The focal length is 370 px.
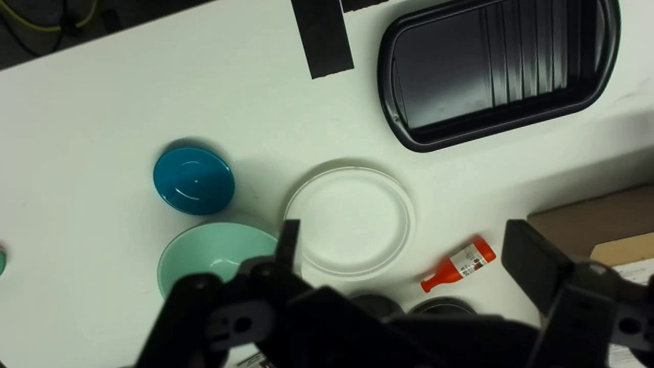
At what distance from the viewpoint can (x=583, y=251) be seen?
1.335ft

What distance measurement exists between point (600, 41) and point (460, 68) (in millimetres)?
145

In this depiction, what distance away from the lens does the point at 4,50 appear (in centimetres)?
115.2

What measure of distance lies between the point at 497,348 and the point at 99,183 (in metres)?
0.509

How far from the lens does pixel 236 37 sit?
407 millimetres

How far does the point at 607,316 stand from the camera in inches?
3.46

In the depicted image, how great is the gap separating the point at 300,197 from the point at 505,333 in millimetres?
396

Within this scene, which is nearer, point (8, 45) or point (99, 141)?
point (99, 141)

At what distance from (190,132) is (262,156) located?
89 millimetres

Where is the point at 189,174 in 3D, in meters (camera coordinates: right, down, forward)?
(-0.173, -0.014, 0.466)

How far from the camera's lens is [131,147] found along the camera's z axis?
454 mm

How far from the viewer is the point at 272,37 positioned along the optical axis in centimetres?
40.8

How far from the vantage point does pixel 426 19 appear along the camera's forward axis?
385 millimetres

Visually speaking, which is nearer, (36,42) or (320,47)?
(320,47)

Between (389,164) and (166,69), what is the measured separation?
28.4 centimetres

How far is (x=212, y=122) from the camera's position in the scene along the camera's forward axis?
445 mm

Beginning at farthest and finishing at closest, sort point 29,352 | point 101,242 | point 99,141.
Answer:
point 29,352 > point 101,242 > point 99,141

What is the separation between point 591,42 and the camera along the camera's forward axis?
40.5 centimetres

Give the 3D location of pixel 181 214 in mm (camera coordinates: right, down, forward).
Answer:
(-196, 38, 496)

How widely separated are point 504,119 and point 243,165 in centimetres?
31.6

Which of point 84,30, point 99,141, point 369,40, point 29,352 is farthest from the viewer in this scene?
point 84,30

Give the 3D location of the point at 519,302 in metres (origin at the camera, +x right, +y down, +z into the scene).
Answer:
(0.294, 0.180, 0.581)
